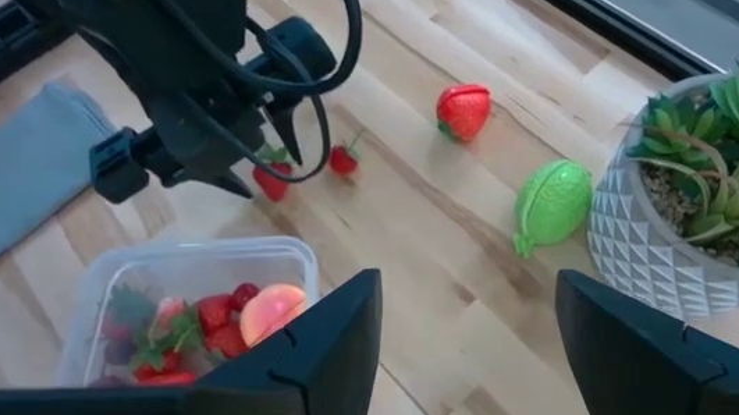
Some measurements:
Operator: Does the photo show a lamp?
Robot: no
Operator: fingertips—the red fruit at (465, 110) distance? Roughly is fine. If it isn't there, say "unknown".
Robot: 29 cm away.
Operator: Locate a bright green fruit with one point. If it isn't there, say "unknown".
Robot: (550, 202)
